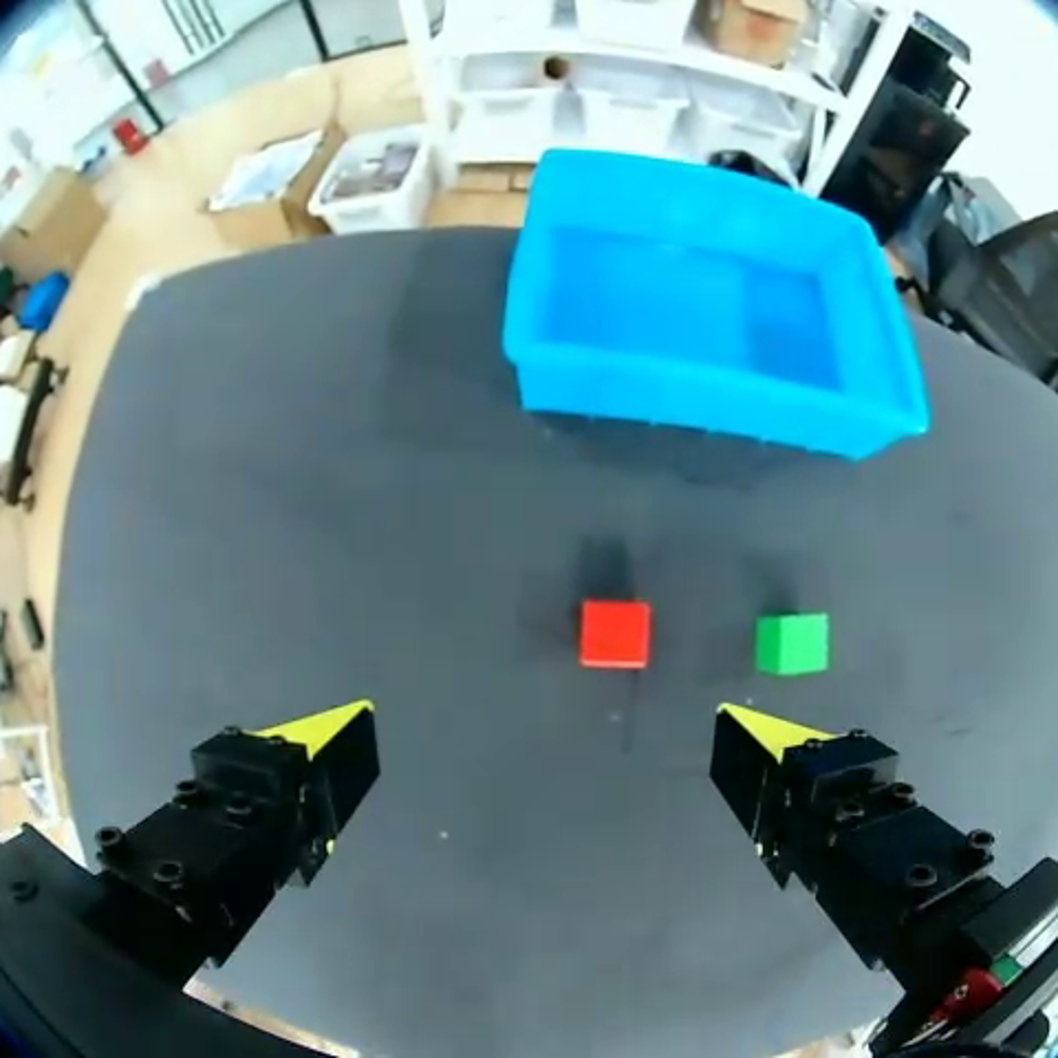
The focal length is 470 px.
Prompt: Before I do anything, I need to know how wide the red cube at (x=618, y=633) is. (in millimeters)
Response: About 34 millimeters across.

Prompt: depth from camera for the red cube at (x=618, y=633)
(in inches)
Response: 8.3 inches from the camera.

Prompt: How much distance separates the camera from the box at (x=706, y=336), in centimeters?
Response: About 26.4 centimeters.

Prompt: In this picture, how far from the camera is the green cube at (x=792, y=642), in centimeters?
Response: Approximately 20.8 centimeters.

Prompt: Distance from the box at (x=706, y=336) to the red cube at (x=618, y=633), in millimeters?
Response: Around 194 millimeters.

